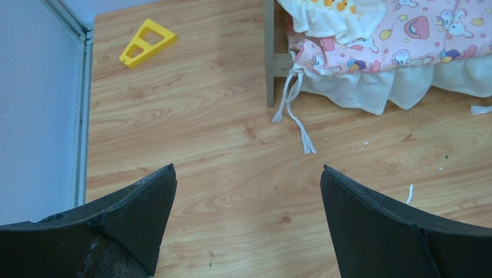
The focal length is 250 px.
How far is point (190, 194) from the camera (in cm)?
44.0
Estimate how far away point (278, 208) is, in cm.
41.8
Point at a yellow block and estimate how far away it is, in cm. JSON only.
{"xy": [138, 44], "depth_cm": 56.4}
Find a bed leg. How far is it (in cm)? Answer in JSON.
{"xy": [270, 86], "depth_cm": 42.2}
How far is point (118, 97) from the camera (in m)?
0.532
